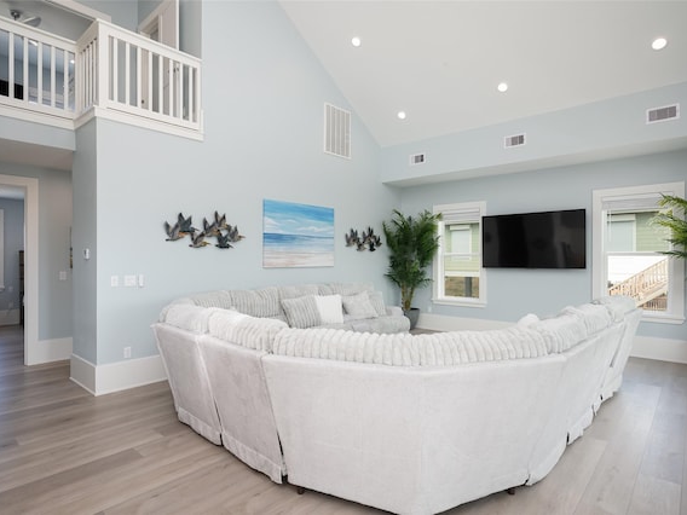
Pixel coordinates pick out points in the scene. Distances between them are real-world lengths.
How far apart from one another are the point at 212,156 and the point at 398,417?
4.06 metres

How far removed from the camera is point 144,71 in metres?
5.82

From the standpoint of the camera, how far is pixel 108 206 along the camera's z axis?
3951 millimetres

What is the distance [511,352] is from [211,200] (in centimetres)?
394

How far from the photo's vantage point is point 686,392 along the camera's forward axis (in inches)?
153

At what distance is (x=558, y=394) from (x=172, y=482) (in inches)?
87.2

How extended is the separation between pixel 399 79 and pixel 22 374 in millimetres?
6134

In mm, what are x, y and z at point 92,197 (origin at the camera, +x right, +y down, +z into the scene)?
(-2486, -595, 3961)

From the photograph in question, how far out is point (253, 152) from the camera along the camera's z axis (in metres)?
5.34

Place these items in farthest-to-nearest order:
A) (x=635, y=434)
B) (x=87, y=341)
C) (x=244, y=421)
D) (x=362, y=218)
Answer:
(x=362, y=218) → (x=87, y=341) → (x=635, y=434) → (x=244, y=421)

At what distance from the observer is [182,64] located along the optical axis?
15.0ft

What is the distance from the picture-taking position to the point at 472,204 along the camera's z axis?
689 centimetres

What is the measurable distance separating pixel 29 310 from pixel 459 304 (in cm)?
630

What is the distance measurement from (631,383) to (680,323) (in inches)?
63.8

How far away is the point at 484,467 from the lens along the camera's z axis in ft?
6.54

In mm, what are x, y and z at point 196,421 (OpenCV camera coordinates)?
(-1075, 1198, 2926)

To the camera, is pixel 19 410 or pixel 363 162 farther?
pixel 363 162

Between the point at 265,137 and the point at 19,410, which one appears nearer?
the point at 19,410

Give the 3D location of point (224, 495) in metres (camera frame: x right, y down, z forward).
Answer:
(-0.65, 1.30, 2.19)

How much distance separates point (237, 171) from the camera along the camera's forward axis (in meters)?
5.14

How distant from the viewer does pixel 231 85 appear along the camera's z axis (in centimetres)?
507

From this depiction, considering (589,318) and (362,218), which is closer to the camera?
(589,318)

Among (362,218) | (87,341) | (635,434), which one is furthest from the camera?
(362,218)
